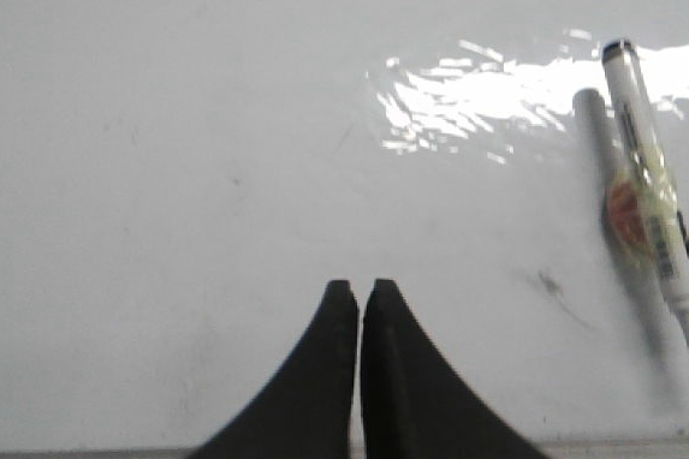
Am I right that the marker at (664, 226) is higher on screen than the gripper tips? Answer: yes
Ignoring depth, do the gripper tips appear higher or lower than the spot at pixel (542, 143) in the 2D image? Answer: lower
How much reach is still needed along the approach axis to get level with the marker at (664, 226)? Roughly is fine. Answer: 112 mm
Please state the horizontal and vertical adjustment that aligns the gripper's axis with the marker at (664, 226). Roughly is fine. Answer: 122 mm to the right; 38 mm down
